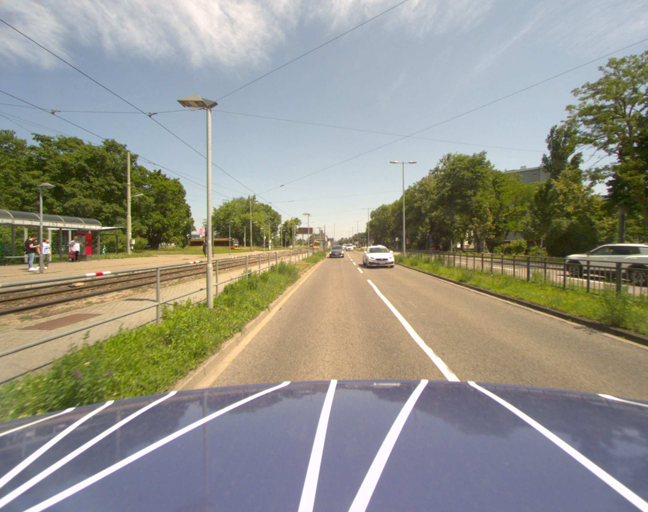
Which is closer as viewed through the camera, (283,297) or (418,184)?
(283,297)

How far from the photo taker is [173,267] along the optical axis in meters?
17.9

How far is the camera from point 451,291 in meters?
9.13

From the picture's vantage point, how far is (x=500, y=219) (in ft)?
124

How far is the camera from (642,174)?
1943 cm

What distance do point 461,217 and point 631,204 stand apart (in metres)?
33.7

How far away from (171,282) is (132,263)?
1144cm

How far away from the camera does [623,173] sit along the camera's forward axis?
1759 centimetres

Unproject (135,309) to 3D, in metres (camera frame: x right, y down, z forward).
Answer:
(-4.01, 1.14, 5.94)

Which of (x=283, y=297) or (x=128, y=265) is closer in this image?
(x=283, y=297)

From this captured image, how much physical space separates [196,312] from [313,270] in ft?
37.6

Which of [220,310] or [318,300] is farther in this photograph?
[318,300]

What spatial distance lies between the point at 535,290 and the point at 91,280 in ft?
55.4

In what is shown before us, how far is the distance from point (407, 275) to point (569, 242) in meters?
20.5

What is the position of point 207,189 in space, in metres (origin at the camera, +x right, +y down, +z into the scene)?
(-2.18, -1.26, 5.09)

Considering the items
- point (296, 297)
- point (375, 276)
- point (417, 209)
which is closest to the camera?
point (296, 297)

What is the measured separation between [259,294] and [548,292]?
8.20m

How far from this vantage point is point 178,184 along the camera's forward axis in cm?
5481

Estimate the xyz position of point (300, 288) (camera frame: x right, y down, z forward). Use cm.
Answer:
(-88, 125, 1033)

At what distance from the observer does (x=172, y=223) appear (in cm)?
4691

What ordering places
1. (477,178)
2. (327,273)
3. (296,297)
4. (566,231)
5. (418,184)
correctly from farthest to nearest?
(418,184) → (477,178) → (566,231) → (327,273) → (296,297)

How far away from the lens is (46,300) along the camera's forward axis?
8.42ft

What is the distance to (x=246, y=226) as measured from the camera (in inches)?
3178
